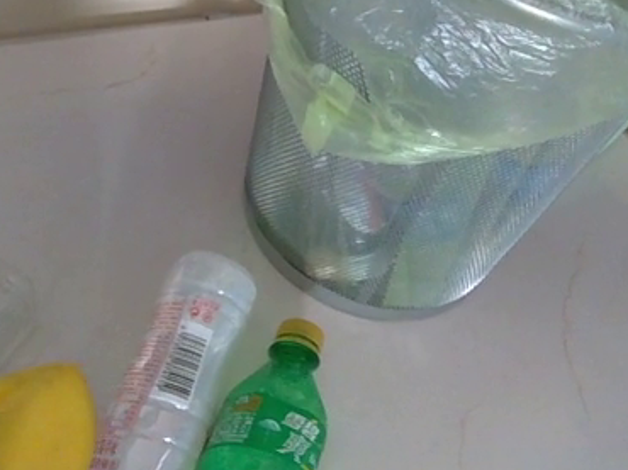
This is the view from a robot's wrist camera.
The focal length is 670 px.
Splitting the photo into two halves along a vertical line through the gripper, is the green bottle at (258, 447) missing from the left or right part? right
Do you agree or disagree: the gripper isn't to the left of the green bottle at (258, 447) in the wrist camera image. agree
